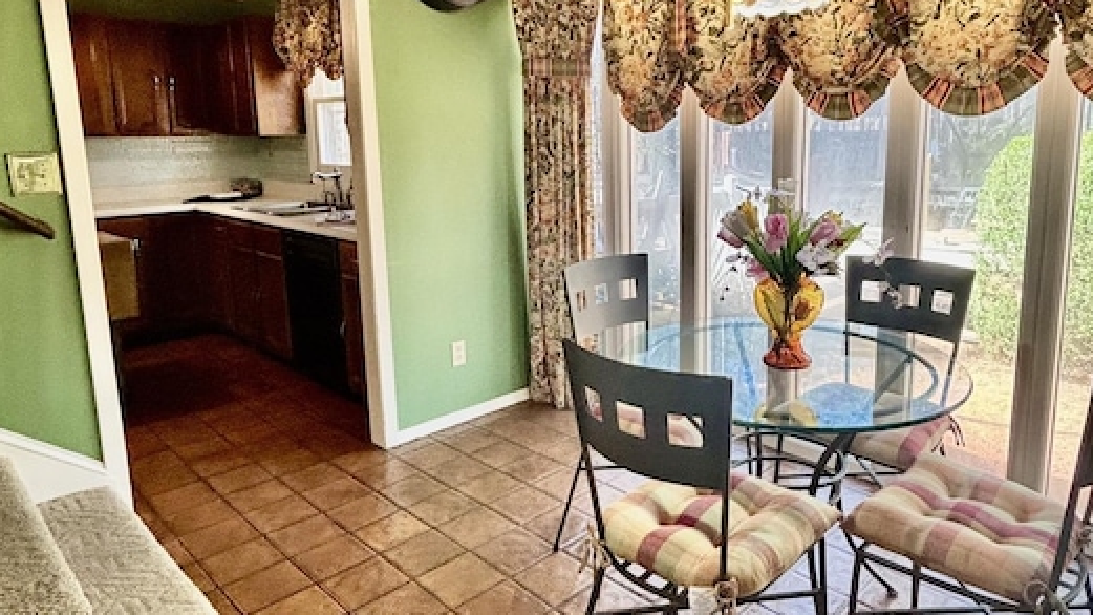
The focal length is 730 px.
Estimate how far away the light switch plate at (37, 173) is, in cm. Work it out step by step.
Opposite edges: (7, 175), (61, 175)
Real span ≈ 16.8 cm
Span in the image = 61 − 7 = 54 px
Depth = focal length × real span / span in the image = 730 × 16.8 / 54 = 227.1 cm
